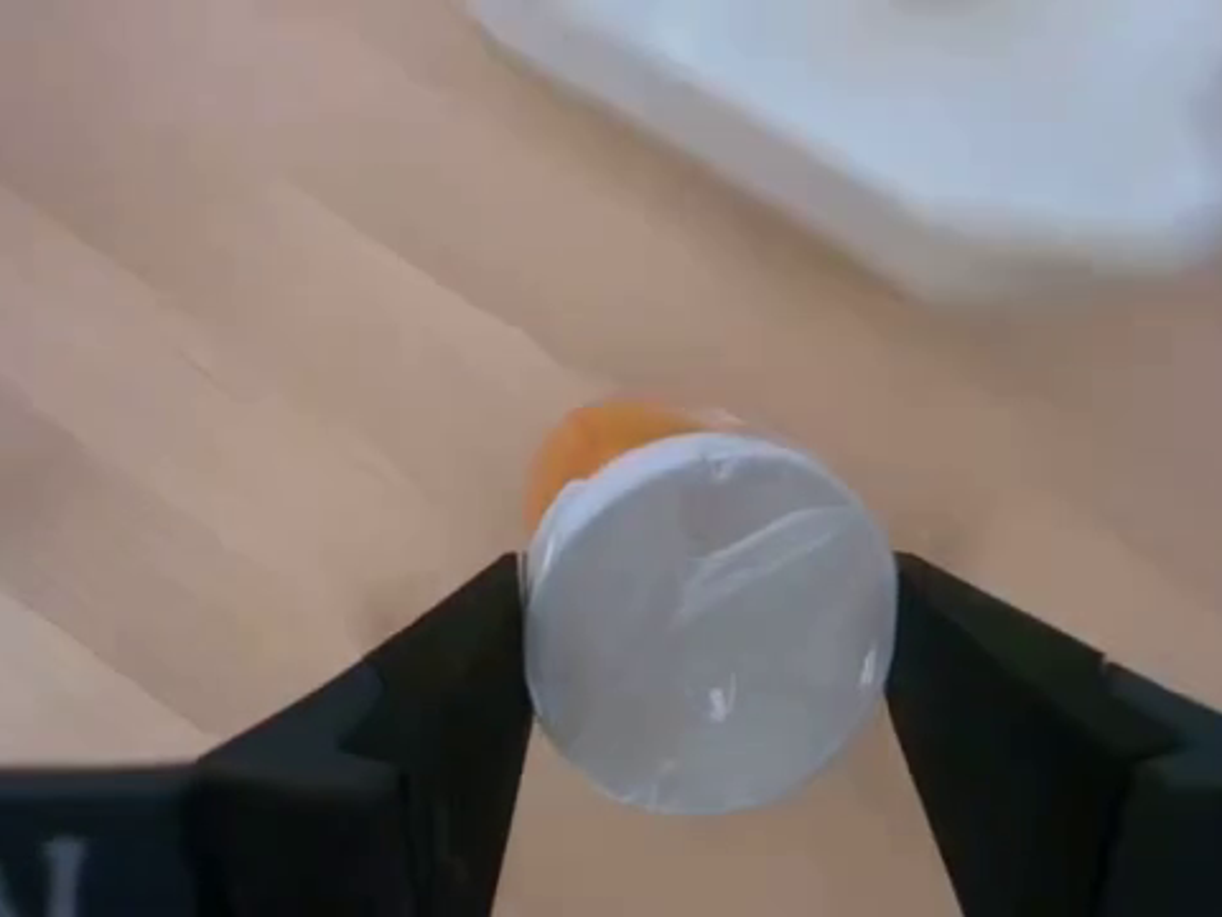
Looking at the white cap near (x=709, y=559), how wide is it? Reply in plain English.
Somewhere near 4.1 centimeters.
Camera distance of the white cap near (x=709, y=559)? Reply in plain English.
Maybe 8.8 centimeters.
